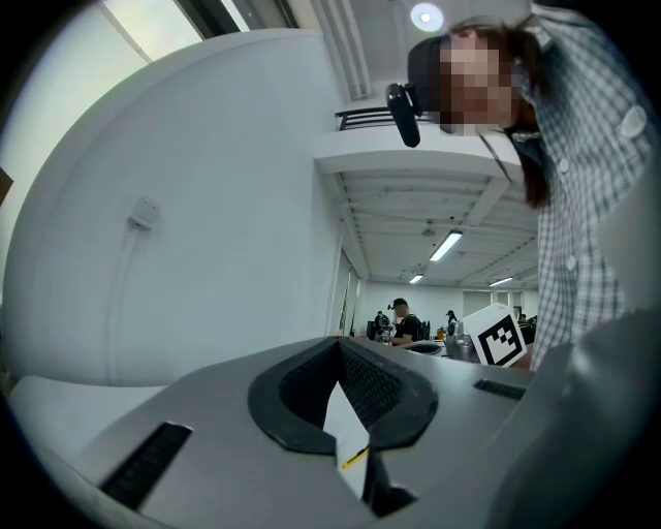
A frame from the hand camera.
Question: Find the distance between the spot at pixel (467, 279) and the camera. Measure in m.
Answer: 4.320 m

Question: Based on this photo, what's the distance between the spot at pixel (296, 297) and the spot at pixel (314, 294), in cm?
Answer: 35.2 cm

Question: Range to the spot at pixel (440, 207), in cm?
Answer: 190.2 cm

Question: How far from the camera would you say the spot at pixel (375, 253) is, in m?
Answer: 3.854 m

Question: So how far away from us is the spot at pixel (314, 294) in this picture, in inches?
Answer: 62.5 in

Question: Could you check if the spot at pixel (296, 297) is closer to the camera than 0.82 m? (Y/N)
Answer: N

